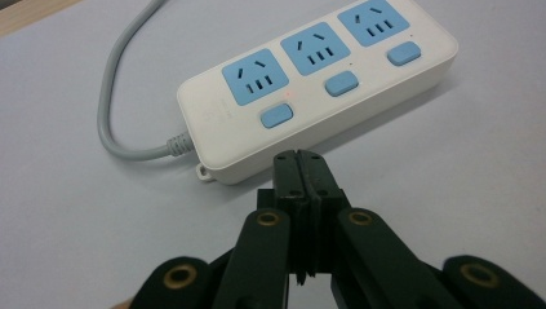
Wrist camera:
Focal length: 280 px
From the viewpoint of this photo, the white power strip at column 310, row 82 is 168 millimetres away.
Pixel column 145, row 122 lies at a distance from the white power strip at column 310, row 82 of about 128 millimetres.
The actual distance between pixel column 294, row 96 and pixel column 377, row 123 is close to 61 millimetres.
